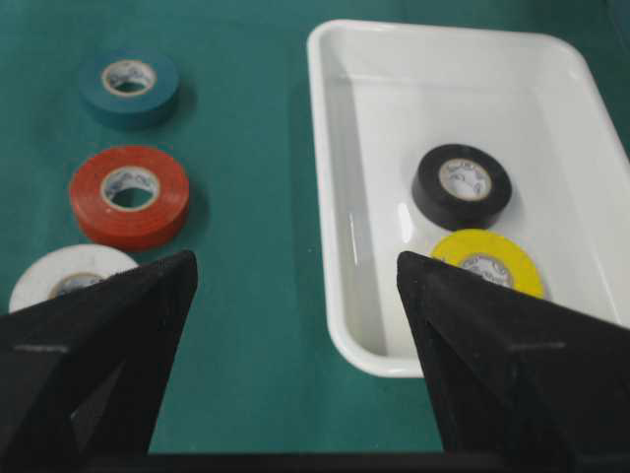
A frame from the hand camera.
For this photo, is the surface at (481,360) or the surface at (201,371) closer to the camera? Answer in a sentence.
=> The surface at (481,360) and the surface at (201,371) differ in depth, and the closer of them is the surface at (481,360).
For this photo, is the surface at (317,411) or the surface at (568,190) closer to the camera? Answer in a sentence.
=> The surface at (317,411) and the surface at (568,190) differ in depth, and the closer of them is the surface at (317,411).
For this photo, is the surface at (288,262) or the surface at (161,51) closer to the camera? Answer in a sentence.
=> The surface at (288,262) and the surface at (161,51) differ in depth, and the closer of them is the surface at (288,262).
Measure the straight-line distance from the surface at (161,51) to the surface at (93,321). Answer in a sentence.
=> Measured in 3D, the distance from the surface at (161,51) to the surface at (93,321) is 44.0 cm.
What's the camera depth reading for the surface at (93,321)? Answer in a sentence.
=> The camera sees the surface at (93,321) at a depth of 10.1 cm.
